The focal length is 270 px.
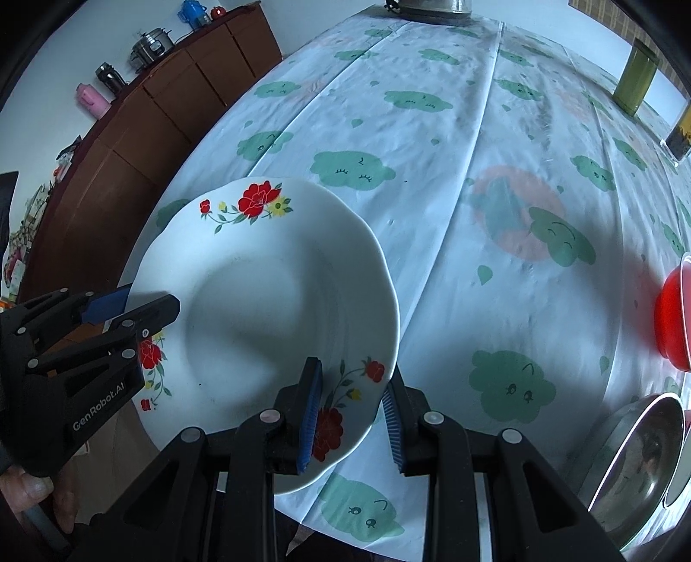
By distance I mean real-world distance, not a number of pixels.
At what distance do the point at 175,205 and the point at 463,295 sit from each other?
28.9 centimetres

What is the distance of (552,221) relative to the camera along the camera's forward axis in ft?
0.522

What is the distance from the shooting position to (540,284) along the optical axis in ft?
0.494

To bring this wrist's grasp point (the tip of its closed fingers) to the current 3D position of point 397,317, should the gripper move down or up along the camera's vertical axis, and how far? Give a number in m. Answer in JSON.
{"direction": "up", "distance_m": 0.028}

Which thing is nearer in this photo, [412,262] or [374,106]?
[412,262]

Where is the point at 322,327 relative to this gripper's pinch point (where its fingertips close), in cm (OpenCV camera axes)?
(-1.4, -2.1, 0.6)

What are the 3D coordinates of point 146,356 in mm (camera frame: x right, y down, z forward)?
(-133, 39, 135)

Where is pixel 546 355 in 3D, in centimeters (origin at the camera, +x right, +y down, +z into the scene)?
(13.3, 3.9, 13.8)

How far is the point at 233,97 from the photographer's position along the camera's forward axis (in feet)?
4.853

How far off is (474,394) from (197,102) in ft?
6.915

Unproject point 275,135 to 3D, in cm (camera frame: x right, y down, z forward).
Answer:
(-7.5, -16.7, 23.1)

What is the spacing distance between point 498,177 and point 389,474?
0.234 m

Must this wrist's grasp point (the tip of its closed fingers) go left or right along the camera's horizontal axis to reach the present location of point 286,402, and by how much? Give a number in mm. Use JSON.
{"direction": "left", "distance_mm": 23}

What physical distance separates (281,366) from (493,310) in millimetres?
135

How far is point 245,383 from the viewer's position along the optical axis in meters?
0.142

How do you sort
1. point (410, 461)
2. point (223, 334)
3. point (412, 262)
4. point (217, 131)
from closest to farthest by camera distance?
point (410, 461) → point (223, 334) → point (412, 262) → point (217, 131)

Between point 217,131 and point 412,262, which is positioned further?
point 217,131

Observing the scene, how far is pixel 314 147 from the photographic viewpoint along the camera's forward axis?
0.704 feet

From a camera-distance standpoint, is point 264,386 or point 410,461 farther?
point 264,386

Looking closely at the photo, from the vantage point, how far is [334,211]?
129mm

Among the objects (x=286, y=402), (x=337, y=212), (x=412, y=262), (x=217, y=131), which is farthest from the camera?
(x=217, y=131)

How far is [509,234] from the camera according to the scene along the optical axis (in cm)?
16.3

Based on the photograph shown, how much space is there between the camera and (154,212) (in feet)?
0.785

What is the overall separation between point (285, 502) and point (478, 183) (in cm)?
28.0

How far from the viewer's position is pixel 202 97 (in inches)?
49.19

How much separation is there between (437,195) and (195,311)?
19.1 centimetres

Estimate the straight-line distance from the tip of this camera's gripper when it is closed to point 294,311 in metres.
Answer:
0.045
